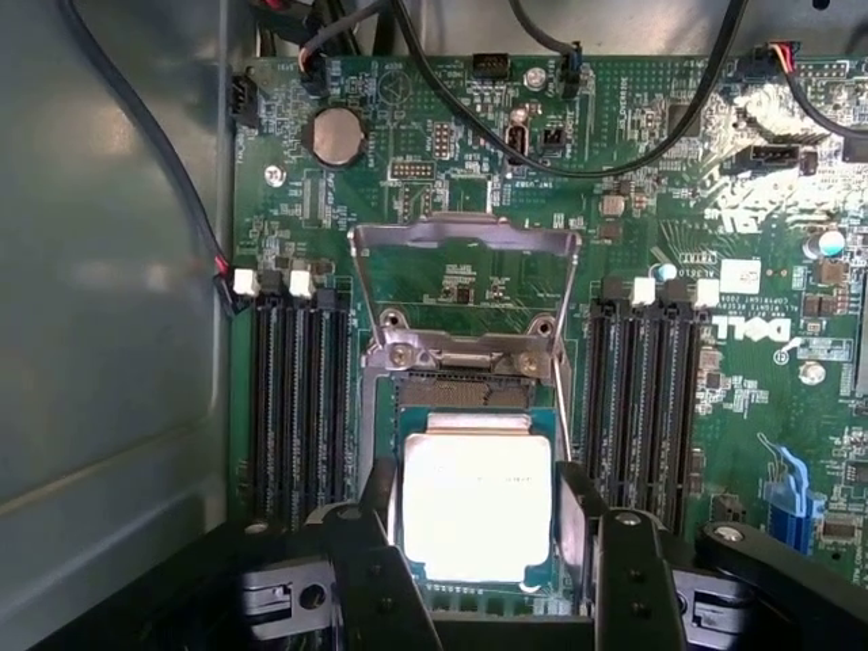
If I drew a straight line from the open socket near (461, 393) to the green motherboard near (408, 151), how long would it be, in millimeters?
Approximately 91 mm.
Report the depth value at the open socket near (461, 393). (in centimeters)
Approximately 19.3 cm.
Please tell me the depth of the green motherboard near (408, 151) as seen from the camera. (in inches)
Approximately 7.7 in.
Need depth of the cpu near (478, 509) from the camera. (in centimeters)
Approximately 14.1 cm.
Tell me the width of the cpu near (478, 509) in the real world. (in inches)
Approximately 1.6 in.
